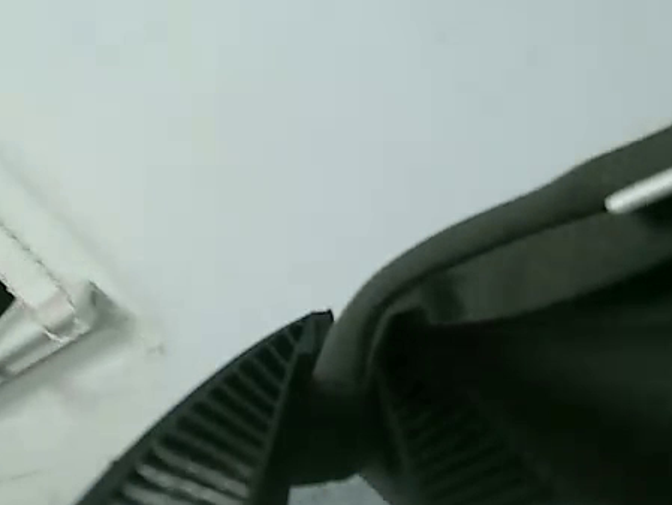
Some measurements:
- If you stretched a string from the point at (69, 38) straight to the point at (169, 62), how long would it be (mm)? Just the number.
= 68
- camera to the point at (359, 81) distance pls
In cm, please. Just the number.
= 50
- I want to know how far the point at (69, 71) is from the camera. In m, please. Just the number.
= 0.49
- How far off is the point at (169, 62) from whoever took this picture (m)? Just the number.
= 0.49
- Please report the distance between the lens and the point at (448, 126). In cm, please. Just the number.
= 52
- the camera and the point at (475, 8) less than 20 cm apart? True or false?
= false
